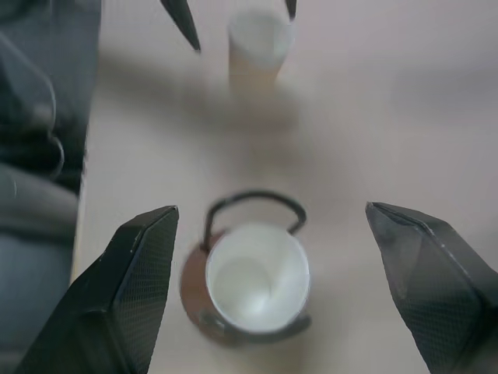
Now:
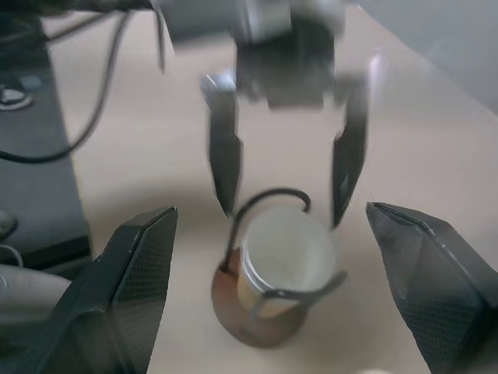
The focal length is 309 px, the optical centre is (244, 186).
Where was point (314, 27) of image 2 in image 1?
out of view
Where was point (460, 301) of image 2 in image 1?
on the gripper
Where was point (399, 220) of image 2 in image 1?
on the gripper
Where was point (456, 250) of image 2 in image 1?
on the gripper
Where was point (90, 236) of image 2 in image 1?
[85, 165]
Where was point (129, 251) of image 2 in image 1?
on the gripper
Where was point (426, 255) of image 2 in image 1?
on the gripper
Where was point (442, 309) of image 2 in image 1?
on the gripper
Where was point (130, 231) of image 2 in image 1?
on the gripper
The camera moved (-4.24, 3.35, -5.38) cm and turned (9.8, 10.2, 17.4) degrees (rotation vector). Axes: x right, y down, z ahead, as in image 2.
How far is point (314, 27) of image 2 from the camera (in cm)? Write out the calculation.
Match in image 1: out of view, so can't triangulate
Depth ≈ 14.2 cm
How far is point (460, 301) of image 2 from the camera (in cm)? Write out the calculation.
Match in image 1: it moves with the camera, so can't triangulate
Depth ≈ 6.2 cm
